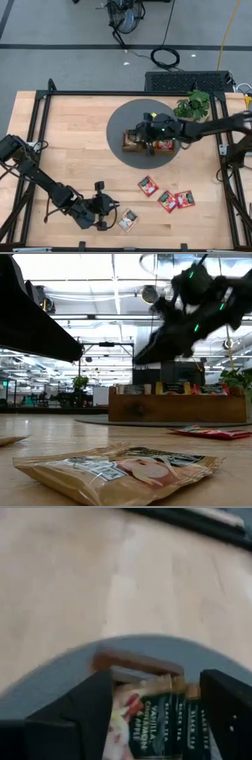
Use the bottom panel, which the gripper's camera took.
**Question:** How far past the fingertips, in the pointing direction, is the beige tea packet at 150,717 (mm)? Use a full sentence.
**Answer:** Moving straight along its axis, the tool tip reaches the level of the beige tea packet at 150,717 after 26 mm.

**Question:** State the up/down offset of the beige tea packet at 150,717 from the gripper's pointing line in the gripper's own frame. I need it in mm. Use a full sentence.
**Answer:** Looking through the wrist camera, the vertical separation between the gripper's forward line and the beige tea packet at 150,717 is 48 mm down.

